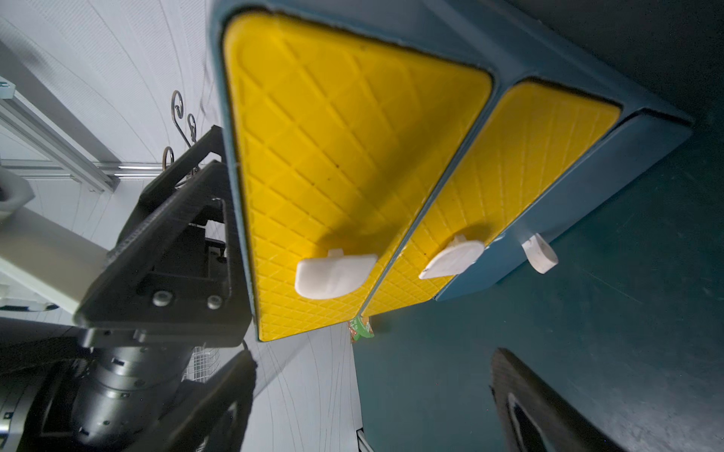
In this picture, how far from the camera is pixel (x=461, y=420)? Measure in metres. 0.31 m.
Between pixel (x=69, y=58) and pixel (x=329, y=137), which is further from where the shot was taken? Pixel (x=69, y=58).
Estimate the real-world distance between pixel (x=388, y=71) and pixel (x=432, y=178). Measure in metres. 0.05 m.
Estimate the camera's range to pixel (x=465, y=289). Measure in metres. 0.25 m.
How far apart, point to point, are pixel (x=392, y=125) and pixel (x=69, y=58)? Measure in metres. 0.73 m.
